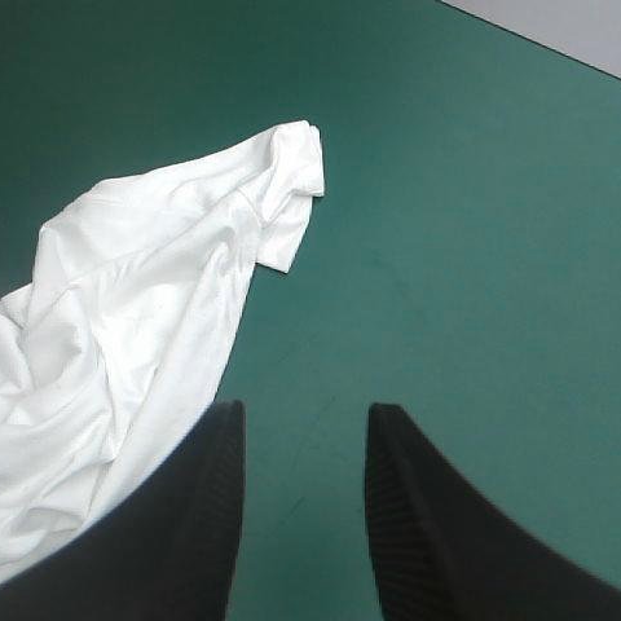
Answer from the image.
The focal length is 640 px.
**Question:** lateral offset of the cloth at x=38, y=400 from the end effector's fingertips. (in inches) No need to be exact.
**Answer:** 6 inches to the left

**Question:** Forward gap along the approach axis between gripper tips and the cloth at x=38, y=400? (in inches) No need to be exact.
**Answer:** Approximately 9 inches

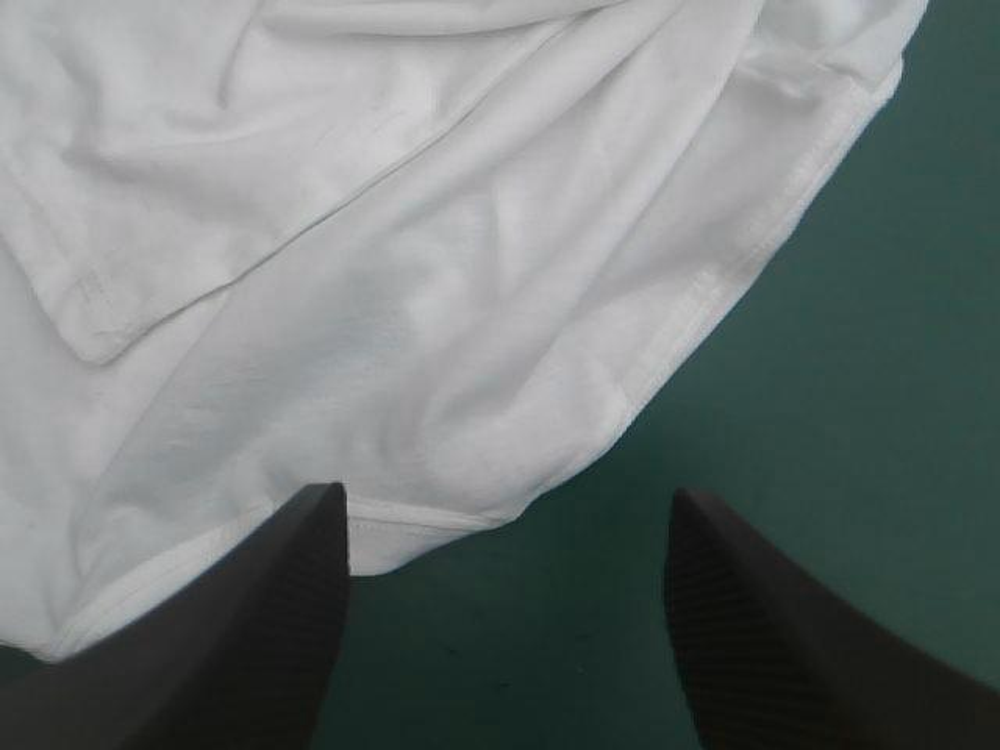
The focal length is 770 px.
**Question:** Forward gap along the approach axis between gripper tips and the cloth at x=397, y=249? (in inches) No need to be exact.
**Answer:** Approximately 6 inches

